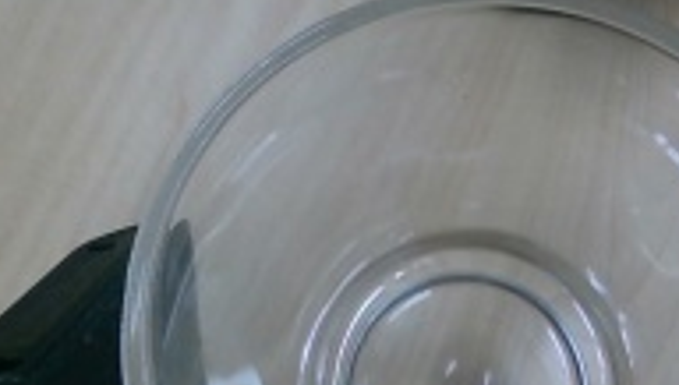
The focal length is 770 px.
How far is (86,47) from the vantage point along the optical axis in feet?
0.770

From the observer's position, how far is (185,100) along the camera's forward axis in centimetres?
22.4

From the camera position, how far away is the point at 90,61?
0.764ft

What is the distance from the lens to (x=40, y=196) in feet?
0.716

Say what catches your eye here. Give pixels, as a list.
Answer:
- glass bowl [500,333]

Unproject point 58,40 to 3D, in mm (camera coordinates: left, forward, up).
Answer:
(82, 237, 44)

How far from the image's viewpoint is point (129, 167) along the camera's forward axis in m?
0.218

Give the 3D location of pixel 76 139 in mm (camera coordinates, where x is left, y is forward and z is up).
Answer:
(74, 224, 15)

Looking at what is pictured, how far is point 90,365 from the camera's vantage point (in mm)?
75

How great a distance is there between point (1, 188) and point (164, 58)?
0.058m

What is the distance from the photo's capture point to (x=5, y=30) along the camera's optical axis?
0.240 metres

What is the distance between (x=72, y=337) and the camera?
0.239 ft
